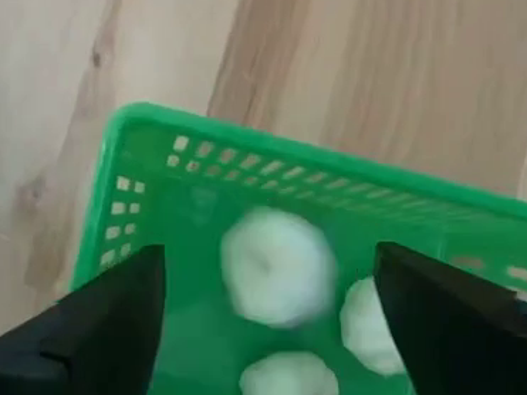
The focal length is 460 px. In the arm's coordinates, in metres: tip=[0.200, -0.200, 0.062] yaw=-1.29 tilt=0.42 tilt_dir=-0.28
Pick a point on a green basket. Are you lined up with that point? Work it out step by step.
Green basket: pixel (151, 195)
Spot straight below the gripper: (212, 239)
Offset right in the picture ≈ -0.023 m
Offset up in the picture ≈ 0.017 m
Picture right, in the arm's axes = (cos(yaw), sin(yaw)) = (cos(-1.29), sin(-1.29)) = (0.277, -0.961)
Picture up, in the arm's axes = (-sin(yaw), cos(yaw)) = (0.961, 0.277)
Move = offset right * picture right + offset up * picture up = -0.023 * (0.277, -0.961) + 0.017 * (0.961, 0.277) = (0.010, 0.027) m
New position = tip + move = (0.200, -0.200) + (0.010, 0.027) = (0.210, -0.173) m
Length of the move = sqrt(0.010^2 + 0.027^2) = 0.029 m
Lined up (within 0.02 m)? 0.029 >= 0.02, so no
